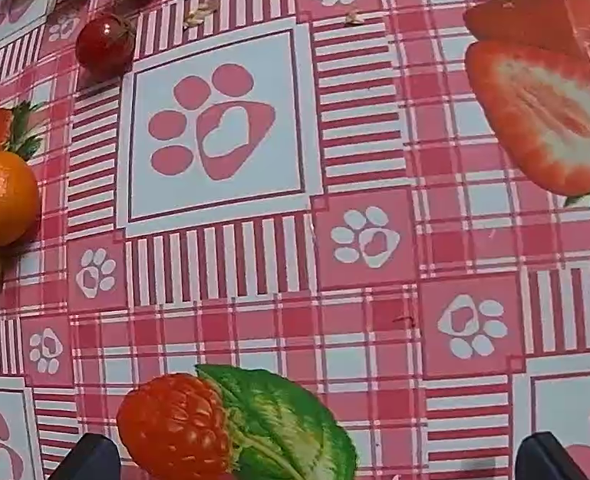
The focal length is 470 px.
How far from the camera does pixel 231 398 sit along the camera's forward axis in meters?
0.142

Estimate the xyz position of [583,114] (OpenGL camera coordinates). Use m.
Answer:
(0.088, 0.042, -0.124)

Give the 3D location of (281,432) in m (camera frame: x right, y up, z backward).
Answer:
(-0.005, -0.058, -0.135)

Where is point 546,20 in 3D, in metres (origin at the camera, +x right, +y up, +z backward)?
(0.083, 0.078, -0.131)

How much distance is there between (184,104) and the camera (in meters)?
0.163

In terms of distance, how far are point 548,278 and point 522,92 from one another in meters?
0.058

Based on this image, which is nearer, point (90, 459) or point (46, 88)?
point (90, 459)

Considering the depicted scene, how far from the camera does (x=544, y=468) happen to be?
83 millimetres

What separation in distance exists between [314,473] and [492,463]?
0.177 ft

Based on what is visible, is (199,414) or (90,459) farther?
(199,414)

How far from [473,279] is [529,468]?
5.5 centimetres

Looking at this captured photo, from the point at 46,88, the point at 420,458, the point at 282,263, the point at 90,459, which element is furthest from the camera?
the point at 46,88

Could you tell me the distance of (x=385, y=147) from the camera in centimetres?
14.0

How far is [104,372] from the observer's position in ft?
0.513

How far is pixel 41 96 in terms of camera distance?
0.615 ft

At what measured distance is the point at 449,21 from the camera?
5.54 inches

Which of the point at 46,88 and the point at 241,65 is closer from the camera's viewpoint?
the point at 241,65

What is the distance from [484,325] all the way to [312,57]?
10.2cm

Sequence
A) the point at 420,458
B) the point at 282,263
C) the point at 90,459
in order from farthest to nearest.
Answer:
1. the point at 282,263
2. the point at 420,458
3. the point at 90,459

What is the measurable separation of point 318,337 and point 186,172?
0.072 m

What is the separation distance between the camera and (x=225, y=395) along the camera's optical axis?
14.2 cm

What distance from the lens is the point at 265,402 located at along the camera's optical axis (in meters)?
0.138

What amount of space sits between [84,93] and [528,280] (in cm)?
18.1
